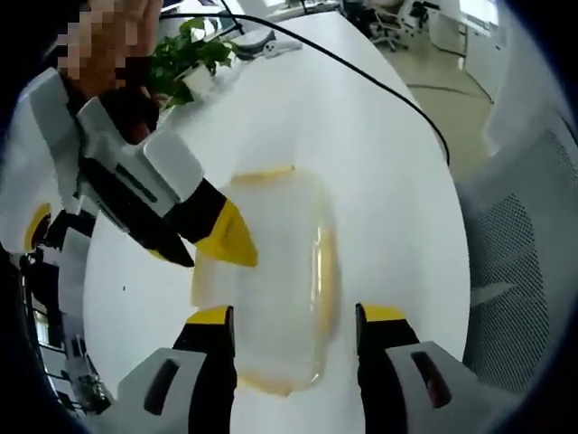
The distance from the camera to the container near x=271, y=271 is 21 cm.
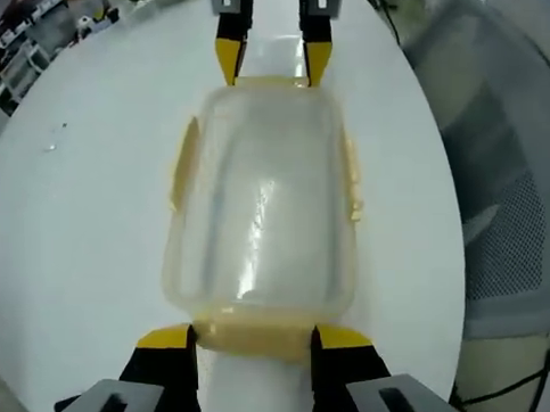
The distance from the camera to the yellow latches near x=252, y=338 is 11 cm.
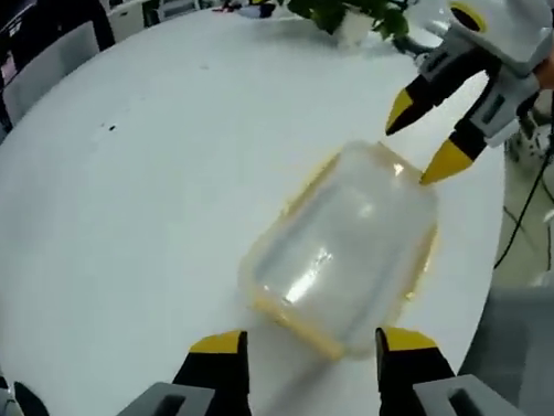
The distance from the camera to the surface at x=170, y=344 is 17 cm.
